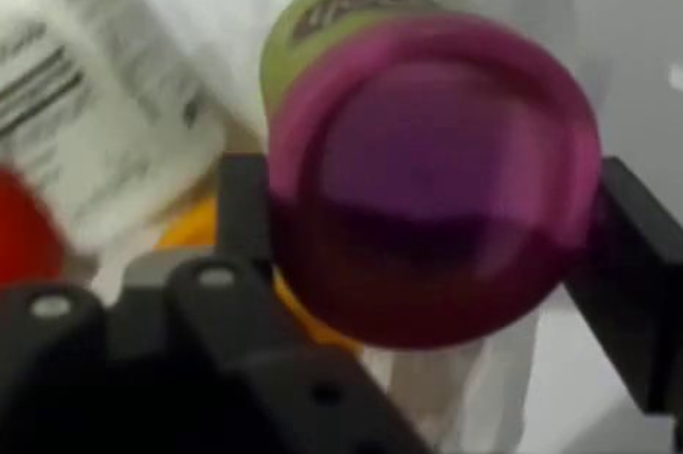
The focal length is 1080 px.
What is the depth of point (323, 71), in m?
0.15
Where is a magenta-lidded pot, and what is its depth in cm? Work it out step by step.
Position in the image: (437, 188)
Endpoints: (266, 171), (600, 151)
Size in pixels = sqrt((600 - 266)^2 + (171 - 151)^2) = 335 px
Real size ≈ 4.8 cm
Distance = focal length * real size / size in pixels = 1080 * 4.8 / 335 = 15.5 cm
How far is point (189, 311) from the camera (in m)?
0.12
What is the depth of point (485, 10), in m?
0.27
